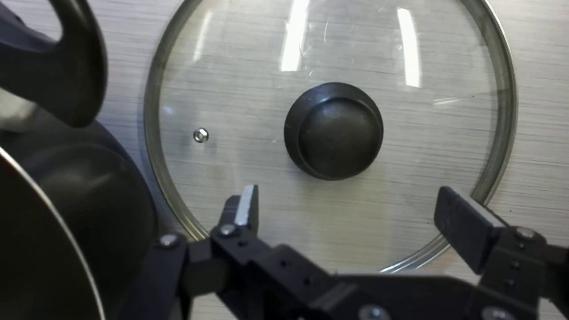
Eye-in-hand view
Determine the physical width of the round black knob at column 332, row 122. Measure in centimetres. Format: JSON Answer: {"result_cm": 5.2}
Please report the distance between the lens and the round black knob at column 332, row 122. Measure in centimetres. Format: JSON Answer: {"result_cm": 16.6}
